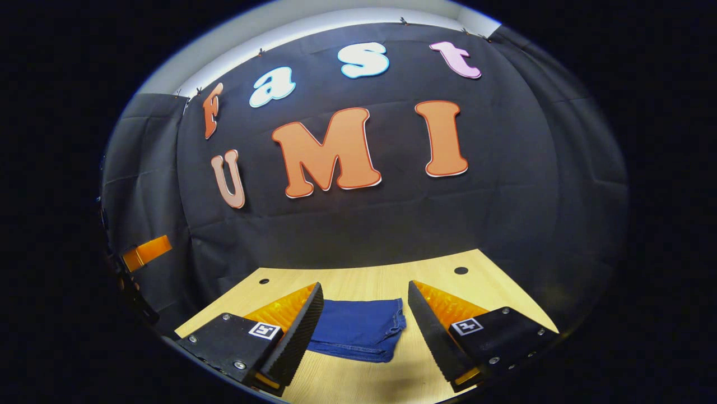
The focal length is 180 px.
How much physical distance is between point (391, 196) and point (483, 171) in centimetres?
40.0

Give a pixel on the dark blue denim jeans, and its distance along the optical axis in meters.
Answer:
(358, 329), 0.352 meters

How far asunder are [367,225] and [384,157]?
0.287 m

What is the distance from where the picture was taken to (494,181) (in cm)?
58.2

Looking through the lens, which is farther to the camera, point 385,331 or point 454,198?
point 454,198

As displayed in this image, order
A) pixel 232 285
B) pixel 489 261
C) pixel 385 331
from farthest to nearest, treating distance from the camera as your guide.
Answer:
pixel 232 285 → pixel 489 261 → pixel 385 331

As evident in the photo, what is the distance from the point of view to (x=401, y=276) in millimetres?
606

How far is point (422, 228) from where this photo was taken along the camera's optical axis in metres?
0.666

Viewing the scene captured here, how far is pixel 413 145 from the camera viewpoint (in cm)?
56.3

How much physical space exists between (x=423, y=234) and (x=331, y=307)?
0.461 m

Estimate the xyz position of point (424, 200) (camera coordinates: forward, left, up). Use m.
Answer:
(0.626, -0.237, 0.027)

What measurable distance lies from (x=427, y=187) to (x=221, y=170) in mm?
896

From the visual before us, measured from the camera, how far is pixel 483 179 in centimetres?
58.4

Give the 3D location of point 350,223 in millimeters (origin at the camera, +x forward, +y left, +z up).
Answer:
(676, 36, -71)

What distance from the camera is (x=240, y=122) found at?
54.7 cm

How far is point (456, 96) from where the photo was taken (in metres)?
0.482

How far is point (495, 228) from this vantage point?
2.111 ft

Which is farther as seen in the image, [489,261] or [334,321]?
[489,261]
